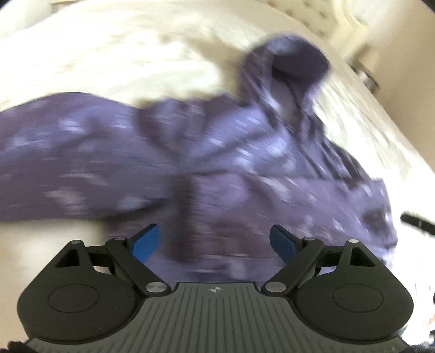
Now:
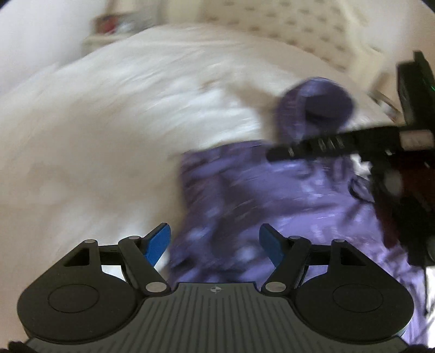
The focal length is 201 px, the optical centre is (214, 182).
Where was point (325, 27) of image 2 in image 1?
out of view
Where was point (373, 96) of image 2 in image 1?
[352, 64]
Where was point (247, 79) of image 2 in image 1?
[215, 34]
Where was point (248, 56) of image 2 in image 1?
[221, 14]
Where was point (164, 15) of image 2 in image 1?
out of view
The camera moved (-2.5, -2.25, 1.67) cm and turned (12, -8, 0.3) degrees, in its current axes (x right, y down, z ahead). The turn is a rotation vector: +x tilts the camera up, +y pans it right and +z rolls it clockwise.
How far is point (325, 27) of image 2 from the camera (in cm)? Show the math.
Same point in image 1: out of view, so can't triangulate
Depth: about 96.7 cm
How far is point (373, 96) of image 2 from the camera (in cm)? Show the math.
Same point in image 1: (352, 64)
Lens distortion: too large to triangulate
Depth: about 122.1 cm
